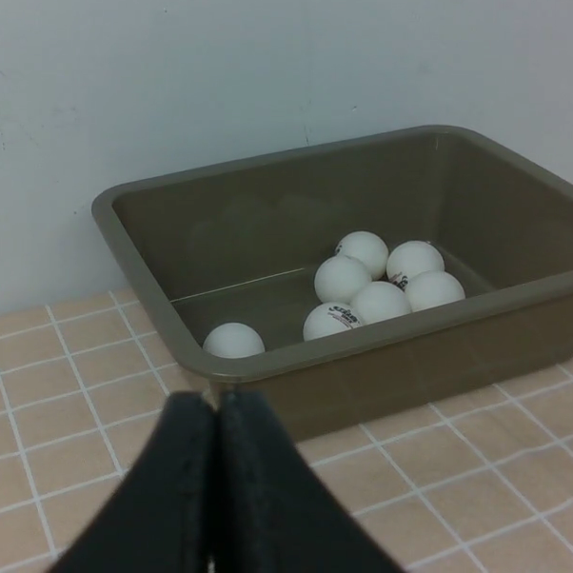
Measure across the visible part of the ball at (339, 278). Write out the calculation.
Actual size ≈ 3.8 cm
Endpoints: (319, 297), (358, 261)
Size in pixels = sqrt((358 - 319)^2 + (297 - 261)^2) = 53 px
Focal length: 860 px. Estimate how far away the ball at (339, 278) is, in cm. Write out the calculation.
Distance = focal length * actual size / size in pixels = 860 * 3.8 / 53 = 61.7 cm
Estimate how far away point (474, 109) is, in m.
0.698
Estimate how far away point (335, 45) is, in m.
0.626
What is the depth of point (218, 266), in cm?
64.7
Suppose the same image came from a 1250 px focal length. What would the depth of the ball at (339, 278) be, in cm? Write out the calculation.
Distance = focal length * actual size / size in pixels = 1250 * 3.8 / 53 = 89.6 cm
